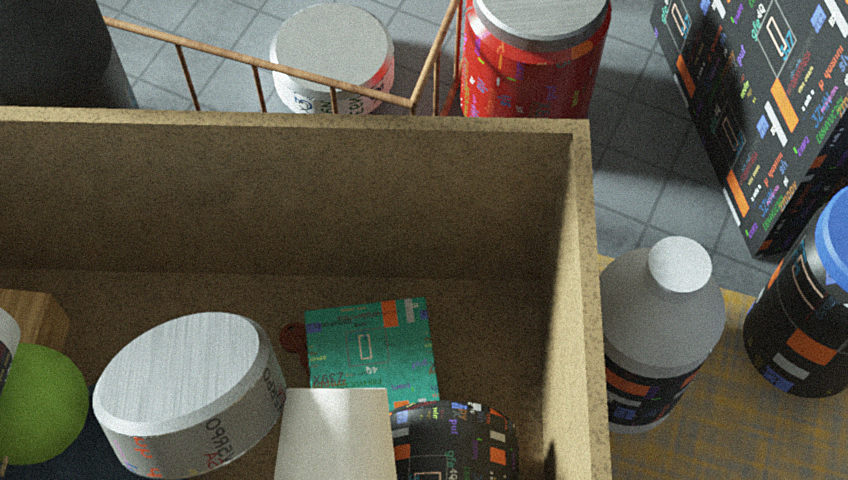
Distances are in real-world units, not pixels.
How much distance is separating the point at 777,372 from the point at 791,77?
172mm

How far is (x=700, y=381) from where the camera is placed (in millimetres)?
630

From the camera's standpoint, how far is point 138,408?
457mm

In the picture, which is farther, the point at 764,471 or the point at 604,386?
the point at 764,471

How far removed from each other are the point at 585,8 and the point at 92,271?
0.35m

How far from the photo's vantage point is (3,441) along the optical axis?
517mm

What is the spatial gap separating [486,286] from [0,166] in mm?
294

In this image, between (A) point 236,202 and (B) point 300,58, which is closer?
(A) point 236,202

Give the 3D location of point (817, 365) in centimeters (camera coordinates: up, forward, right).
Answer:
(-7.0, 57.9, 22.1)

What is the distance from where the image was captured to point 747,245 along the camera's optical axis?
26.54 inches

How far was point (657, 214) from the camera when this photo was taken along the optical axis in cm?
68.7

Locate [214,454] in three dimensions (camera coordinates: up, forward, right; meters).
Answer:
(-0.095, 0.456, -0.093)

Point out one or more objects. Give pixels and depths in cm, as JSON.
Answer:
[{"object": "bottle", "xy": [656, 329], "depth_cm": 50.9}, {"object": "can", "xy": [333, 54], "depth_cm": 70.5}]

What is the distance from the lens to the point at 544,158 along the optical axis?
53.2 cm

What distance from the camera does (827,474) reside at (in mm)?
603

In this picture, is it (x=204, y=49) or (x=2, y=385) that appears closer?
(x=2, y=385)

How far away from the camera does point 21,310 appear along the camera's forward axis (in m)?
0.60

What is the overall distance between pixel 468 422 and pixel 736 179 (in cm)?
26.3
